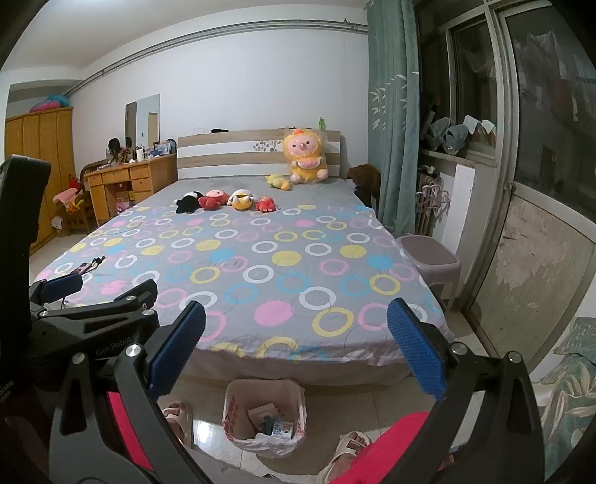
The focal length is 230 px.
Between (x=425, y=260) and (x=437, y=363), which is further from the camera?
(x=425, y=260)

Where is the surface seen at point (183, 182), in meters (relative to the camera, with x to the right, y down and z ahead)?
(-1.199, -0.599, 2.133)

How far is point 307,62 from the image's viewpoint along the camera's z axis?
1.82 m

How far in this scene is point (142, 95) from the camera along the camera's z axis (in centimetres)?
190.3

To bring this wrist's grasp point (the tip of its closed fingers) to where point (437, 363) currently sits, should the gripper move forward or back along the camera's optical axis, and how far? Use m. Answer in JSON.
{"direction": "back", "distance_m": 0.057}

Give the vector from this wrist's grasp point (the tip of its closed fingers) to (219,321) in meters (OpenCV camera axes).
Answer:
(-0.202, 0.172, 0.408)

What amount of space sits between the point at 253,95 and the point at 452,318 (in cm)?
254.6

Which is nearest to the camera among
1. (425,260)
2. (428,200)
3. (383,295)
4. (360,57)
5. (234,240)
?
(383,295)

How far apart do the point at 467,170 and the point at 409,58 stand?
79.4 centimetres

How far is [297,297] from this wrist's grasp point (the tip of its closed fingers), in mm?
527

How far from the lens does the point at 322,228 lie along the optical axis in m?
1.10

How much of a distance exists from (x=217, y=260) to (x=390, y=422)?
90.9 cm

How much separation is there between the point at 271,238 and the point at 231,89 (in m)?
1.93

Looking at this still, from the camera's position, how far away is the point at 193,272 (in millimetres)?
736

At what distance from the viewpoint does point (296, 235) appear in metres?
1.02

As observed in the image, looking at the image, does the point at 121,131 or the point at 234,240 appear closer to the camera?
the point at 234,240

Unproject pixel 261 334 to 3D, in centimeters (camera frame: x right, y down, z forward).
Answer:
(-8.6, 22.7, 51.0)

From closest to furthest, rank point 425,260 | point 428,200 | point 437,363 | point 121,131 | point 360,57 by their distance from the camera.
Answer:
point 437,363
point 425,260
point 428,200
point 360,57
point 121,131

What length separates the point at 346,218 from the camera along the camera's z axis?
122.0 cm

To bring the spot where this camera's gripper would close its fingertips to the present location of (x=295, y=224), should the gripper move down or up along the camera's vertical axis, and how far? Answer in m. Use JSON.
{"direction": "up", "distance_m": 0.113}

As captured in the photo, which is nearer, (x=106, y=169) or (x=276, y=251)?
(x=276, y=251)

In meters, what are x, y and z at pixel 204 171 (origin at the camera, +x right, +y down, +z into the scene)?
(-0.998, -0.723, 2.231)

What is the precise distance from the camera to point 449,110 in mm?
1069

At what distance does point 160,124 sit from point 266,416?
2.86m

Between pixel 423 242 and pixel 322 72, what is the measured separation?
194.6 cm

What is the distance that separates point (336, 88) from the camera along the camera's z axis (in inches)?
75.81

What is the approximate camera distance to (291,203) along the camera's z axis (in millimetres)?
1453
